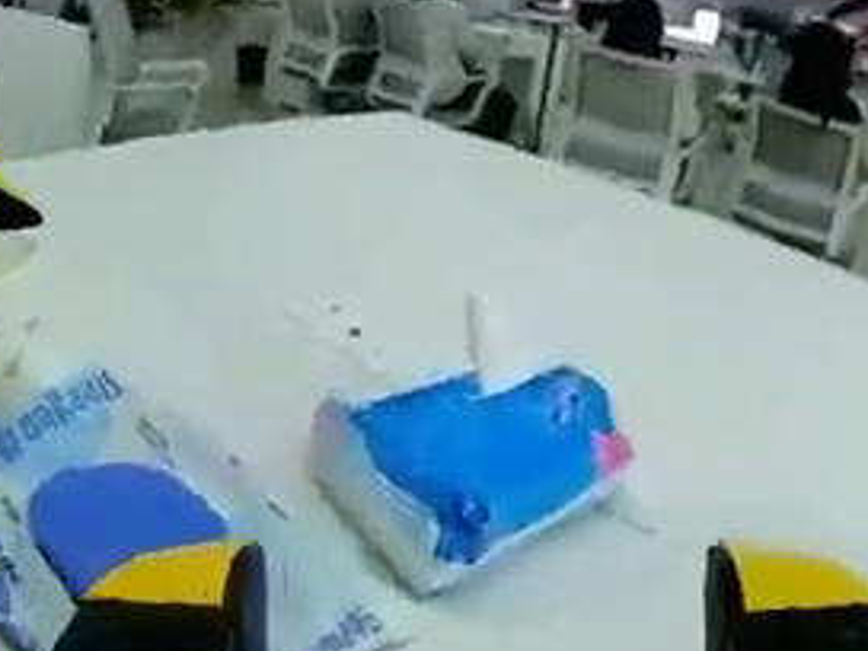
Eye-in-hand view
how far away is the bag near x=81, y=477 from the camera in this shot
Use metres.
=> The camera is 0.27 m from the bag near x=81, y=477.
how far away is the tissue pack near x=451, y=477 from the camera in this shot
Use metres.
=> The camera is 0.27 m from the tissue pack near x=451, y=477.
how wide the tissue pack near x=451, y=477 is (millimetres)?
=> My estimate is 80 mm.
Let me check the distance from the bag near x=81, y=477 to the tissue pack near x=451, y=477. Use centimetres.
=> It comes to 17 cm.
